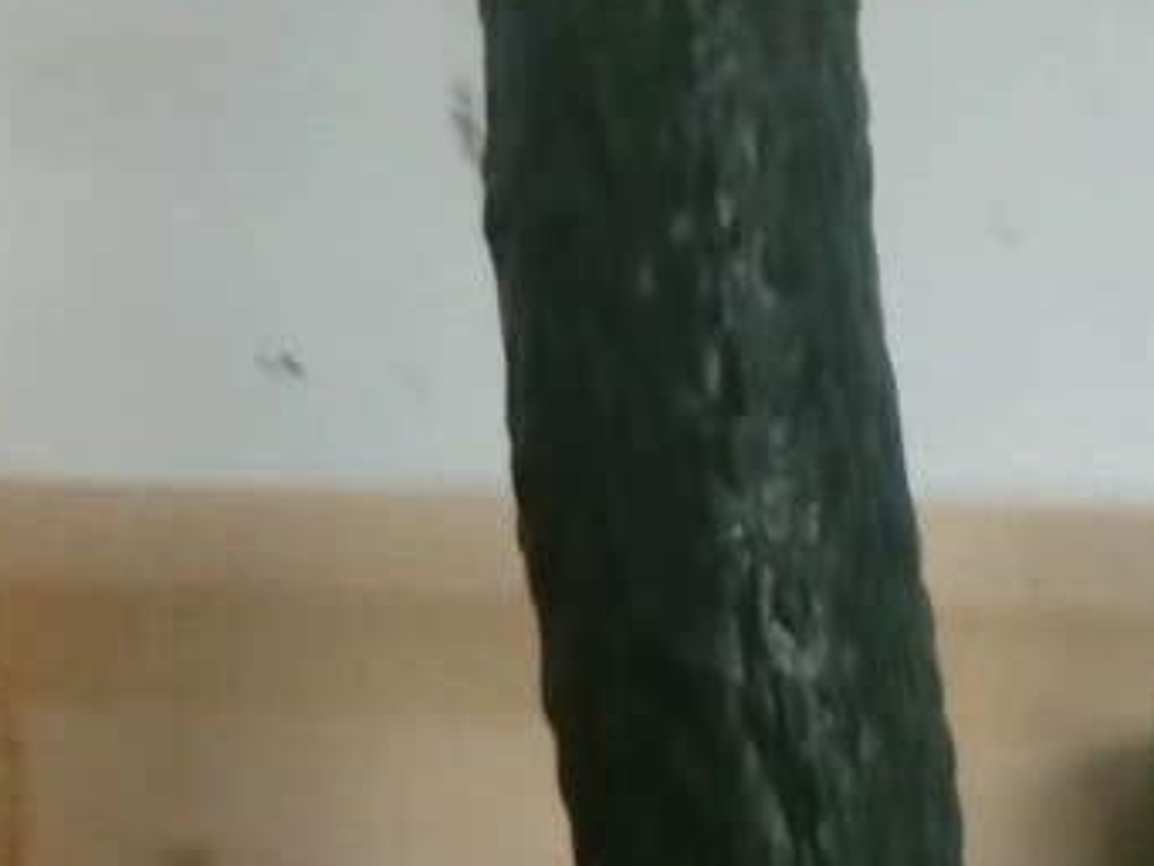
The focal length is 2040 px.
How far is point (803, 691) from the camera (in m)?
0.141
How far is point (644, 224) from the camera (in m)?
0.143
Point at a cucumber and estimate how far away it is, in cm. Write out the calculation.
Pixel: (719, 519)
Edge pixels: (543, 669), (929, 621)
Span in the image = sqrt((929 - 543)**2 + (669 - 621)**2) = 389 px
Physical span ~ 2.9 cm
Distance = focal length * physical span / span in the image = 2040 * 2.9 / 389 = 15.2 cm
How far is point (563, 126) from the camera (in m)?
0.146
